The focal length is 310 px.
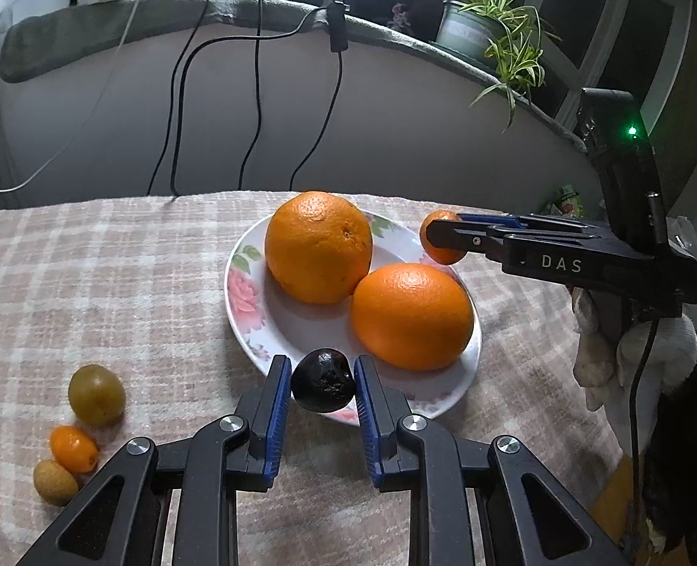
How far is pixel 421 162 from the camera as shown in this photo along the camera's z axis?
49.9cm

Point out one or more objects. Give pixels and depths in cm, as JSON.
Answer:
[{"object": "wrinkled dark fruit", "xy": [323, 387], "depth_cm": 10.6}, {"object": "nubby checked cloth", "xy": [101, 272], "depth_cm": 17.3}, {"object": "flowered plate", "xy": [241, 297], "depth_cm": 17.1}]

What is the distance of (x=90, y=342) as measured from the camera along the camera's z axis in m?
0.140

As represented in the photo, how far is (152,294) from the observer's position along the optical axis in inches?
7.08

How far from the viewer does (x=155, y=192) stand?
36.5cm

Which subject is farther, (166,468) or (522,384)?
(522,384)

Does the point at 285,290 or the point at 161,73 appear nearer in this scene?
the point at 285,290

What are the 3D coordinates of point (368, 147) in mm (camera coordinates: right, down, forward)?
(34, -207, 446)

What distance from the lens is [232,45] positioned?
26.4cm

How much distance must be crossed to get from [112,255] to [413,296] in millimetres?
215

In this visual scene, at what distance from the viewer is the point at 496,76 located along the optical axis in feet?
1.361

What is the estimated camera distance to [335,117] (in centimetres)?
39.0

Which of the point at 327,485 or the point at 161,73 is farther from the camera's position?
the point at 161,73

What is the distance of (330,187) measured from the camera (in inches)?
18.97

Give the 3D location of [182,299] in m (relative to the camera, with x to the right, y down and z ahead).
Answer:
(-0.111, 0.011, 0.187)

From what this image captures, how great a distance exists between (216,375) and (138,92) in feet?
1.127

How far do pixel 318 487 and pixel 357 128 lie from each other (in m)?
0.434

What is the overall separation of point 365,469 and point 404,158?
1.512 ft
